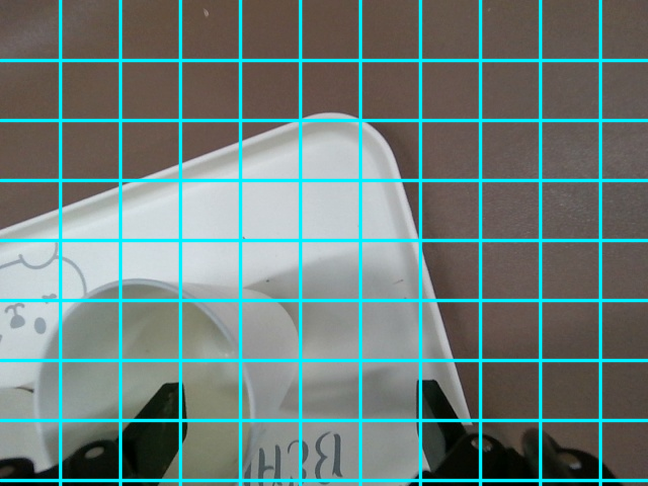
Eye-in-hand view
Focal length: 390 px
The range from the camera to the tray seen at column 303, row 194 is 0.196 metres.
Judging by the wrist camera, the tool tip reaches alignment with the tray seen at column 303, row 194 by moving up.
